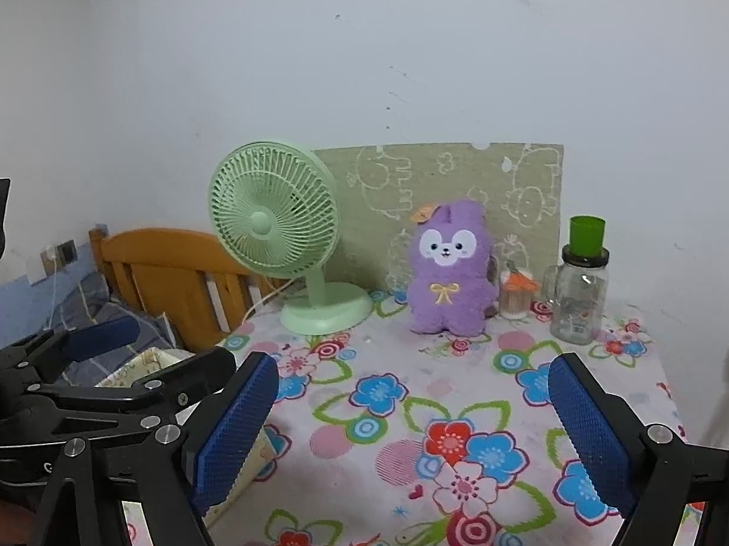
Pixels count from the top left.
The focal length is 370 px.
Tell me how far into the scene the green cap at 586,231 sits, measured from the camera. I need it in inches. 18.2in
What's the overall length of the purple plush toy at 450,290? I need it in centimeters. 21.8cm
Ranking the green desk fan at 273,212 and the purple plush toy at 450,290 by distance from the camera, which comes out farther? the purple plush toy
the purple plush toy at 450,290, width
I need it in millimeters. 120mm
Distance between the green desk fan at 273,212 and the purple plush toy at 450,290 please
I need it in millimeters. 283mm
